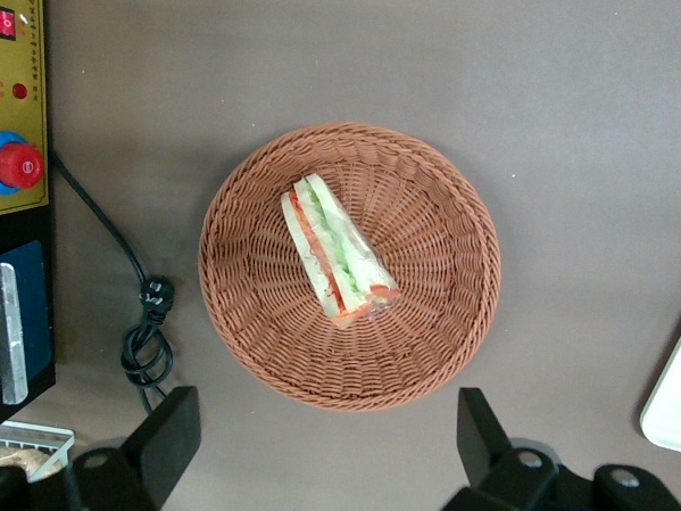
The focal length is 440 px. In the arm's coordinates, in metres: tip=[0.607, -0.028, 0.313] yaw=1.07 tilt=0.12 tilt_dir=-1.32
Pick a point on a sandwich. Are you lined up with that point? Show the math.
Sandwich: at (335, 250)
Spot straight below the gripper: (376, 231)
Offset right in the image ≈ -0.030 m
Offset up in the image ≈ 0.000 m
Image right, in the arm's axes = (cos(yaw), sin(yaw)) = (cos(1.07), sin(1.07)) = (0.480, 0.877)
Image up, in the arm's axes = (-sin(yaw), cos(yaw)) = (-0.877, 0.480)
Move = offset right · image right + offset up · image up = -0.030 · (0.480, 0.877) + 0.000 · (-0.877, 0.480) = (-0.014, -0.026) m
Goal = tip + move = (0.607, -0.028) + (-0.014, -0.026) = (0.593, -0.054) m
Length of the move = √((-0.014)² + (-0.026)²) = 0.030 m
Lined up (within 0.02 m)? 0.030 ≥ 0.02, so no
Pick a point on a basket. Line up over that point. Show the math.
Basket: at (441, 338)
Spot straight below the gripper: (376, 231)
Offset right in the image ≈ 0.068 m
Offset up in the image ≈ -0.112 m
Image right, in the arm's axes = (cos(yaw), sin(yaw)) = (cos(1.07), sin(1.07)) = (0.480, 0.877)
Image up, in the arm's axes = (-sin(yaw), cos(yaw)) = (-0.877, 0.480)
Move = offset right · image right + offset up · image up = 0.068 · (0.480, 0.877) + (-0.112) · (-0.877, 0.480) = (0.131, 0.006) m
Goal = tip + move = (0.607, -0.028) + (0.131, 0.006) = (0.738, -0.022) m
Length of the move = √(0.131² + 0.006²) = 0.131 m
Lined up to begin with (within 0.02 m)? 0.131 ≥ 0.02, so no
